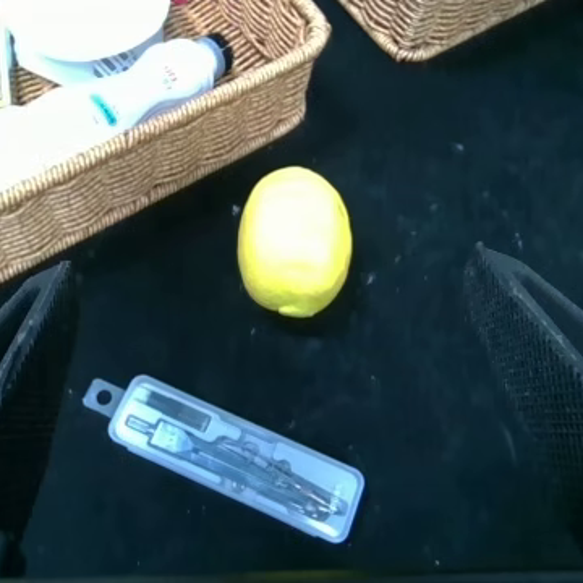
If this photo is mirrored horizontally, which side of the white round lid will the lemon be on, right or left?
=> Left
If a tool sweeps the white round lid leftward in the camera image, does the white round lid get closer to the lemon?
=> No
